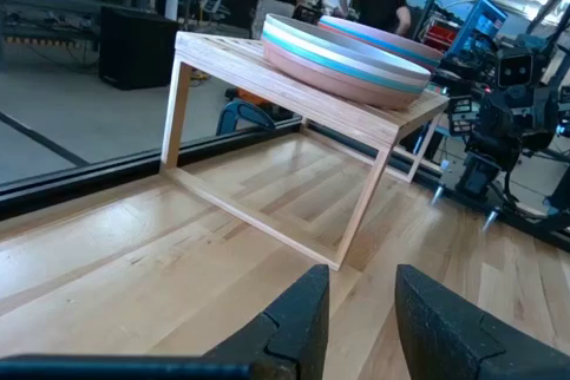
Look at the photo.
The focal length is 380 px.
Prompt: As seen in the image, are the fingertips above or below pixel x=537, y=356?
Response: above

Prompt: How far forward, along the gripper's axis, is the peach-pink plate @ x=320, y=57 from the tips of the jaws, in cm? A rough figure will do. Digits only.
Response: 27

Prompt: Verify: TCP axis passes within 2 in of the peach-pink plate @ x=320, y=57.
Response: no

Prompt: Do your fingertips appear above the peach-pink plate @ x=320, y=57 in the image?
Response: no

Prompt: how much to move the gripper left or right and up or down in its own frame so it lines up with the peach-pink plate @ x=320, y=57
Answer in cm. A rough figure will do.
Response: 2 left; 7 up

